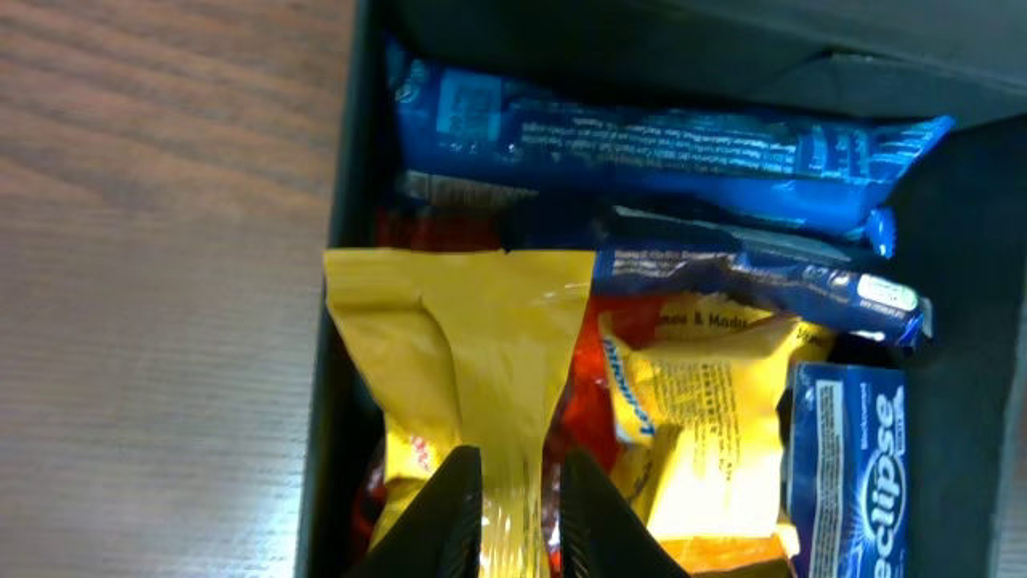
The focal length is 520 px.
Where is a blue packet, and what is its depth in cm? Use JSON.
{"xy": [799, 174], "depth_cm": 15.6}
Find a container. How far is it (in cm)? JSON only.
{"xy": [639, 50], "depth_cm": 14.1}
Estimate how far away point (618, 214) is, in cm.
14.1
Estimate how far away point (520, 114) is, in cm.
14.6
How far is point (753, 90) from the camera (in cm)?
15.6
